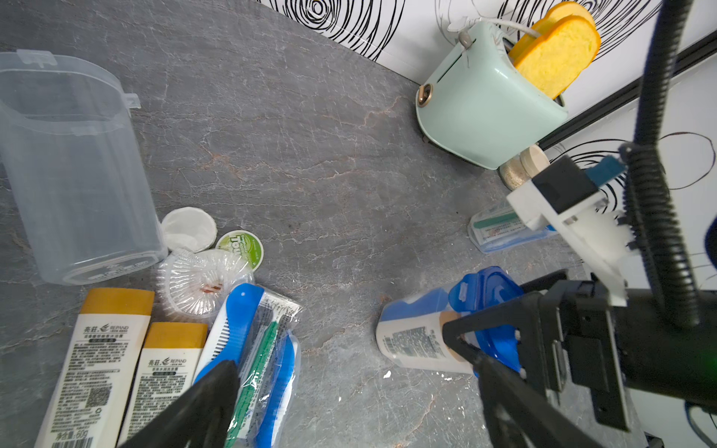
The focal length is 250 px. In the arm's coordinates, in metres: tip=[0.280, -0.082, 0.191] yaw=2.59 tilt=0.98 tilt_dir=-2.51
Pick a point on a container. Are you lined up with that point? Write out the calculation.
Container: pixel (68, 143)
Spot straight below the gripper: (267, 354)
Error right in the image ≈ -0.169 m
Error up in the image ≈ 0.140 m
Image right, in the arm's axes = (cos(yaw), sin(yaw)) = (cos(2.59), sin(2.59)) = (-0.852, 0.524)
Image up, in the arm's axes = (-sin(yaw), cos(yaw)) = (-0.524, -0.852)
Move = error right · image right + error up · image up = -0.169 · (-0.852, 0.524) + 0.140 · (-0.524, -0.852) = (0.071, -0.208) m
New position = tip + move = (0.280, -0.082) + (0.071, -0.208) = (0.351, -0.290) m
Length of the move = √(0.071² + (-0.208)²) = 0.220 m
Lined up (within 0.02 m)? 0.220 ≥ 0.02, so no
